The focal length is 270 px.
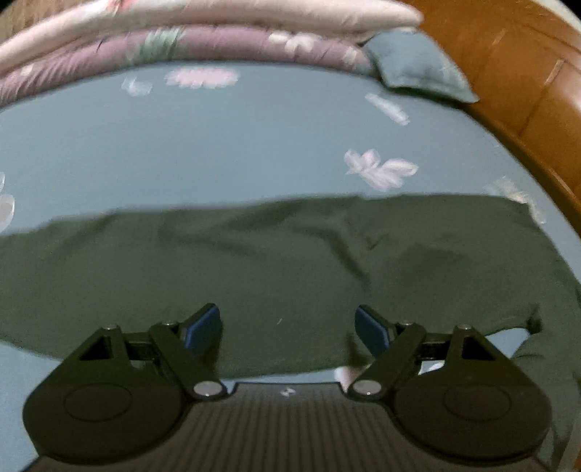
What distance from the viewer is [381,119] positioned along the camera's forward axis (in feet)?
1.469

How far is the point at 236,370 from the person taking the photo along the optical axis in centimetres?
14.7

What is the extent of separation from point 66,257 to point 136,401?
0.563 ft

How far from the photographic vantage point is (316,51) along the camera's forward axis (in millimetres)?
585

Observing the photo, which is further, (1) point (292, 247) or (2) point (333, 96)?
(2) point (333, 96)

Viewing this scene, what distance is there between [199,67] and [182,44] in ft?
0.293

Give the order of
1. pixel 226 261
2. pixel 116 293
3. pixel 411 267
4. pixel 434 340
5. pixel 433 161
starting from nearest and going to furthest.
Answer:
1. pixel 434 340
2. pixel 116 293
3. pixel 226 261
4. pixel 411 267
5. pixel 433 161

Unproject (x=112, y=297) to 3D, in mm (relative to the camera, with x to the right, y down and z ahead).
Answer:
(-117, 35, 151)

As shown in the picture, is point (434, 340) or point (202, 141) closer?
point (434, 340)

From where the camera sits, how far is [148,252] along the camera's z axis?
7.05 inches

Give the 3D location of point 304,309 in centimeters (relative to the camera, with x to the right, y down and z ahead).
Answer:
(1.2, 4.4, 18.1)

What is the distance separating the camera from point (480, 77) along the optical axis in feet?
2.127

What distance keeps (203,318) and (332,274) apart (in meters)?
0.114

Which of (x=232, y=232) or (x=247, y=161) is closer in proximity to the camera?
(x=232, y=232)

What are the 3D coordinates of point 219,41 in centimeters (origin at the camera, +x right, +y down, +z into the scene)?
(-16.0, -47.6, 48.9)

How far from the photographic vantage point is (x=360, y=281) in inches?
8.08

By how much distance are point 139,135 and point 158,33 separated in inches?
15.55

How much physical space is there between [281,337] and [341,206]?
140 millimetres

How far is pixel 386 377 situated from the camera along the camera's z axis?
0.216 feet

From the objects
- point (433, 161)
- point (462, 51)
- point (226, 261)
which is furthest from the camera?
point (462, 51)

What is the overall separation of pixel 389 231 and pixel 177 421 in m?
0.239

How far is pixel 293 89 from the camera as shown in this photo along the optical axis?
45.8 cm

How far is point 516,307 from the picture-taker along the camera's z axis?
0.708 ft
